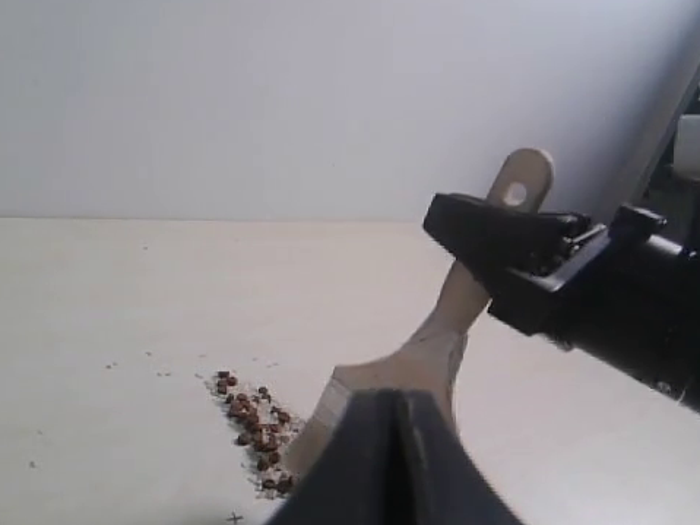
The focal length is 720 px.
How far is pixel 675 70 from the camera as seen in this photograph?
1.285 meters

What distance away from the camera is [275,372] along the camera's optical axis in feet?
1.869

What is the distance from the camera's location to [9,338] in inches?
19.90

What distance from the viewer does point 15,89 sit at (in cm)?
62.2

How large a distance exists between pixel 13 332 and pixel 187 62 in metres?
0.314

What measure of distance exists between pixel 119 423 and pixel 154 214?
344 mm

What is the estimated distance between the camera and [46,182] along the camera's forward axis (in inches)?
26.66

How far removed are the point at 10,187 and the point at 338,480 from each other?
0.653m

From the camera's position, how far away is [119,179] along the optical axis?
2.363 feet

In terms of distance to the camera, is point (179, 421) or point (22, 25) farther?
point (22, 25)

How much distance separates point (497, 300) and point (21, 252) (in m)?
0.443

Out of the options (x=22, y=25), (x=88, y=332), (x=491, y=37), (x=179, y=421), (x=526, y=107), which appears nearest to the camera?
(x=179, y=421)

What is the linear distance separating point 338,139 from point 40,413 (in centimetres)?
51.6

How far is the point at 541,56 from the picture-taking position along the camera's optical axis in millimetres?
1025

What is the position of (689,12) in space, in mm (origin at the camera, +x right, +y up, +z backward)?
(579, 427, -1204)

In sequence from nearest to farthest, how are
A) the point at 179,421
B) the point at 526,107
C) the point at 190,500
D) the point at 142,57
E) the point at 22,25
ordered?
the point at 190,500 < the point at 179,421 < the point at 22,25 < the point at 142,57 < the point at 526,107

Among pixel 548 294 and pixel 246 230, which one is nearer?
pixel 548 294

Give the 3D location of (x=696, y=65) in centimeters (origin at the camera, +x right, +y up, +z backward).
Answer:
(63.7, 36.3, -129.4)

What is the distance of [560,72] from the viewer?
1.076 meters

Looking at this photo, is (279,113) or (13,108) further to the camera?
(279,113)

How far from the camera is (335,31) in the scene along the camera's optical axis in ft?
2.579

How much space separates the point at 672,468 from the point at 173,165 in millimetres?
558

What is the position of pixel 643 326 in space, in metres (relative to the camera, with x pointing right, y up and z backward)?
(0.133, -0.029, -0.321)
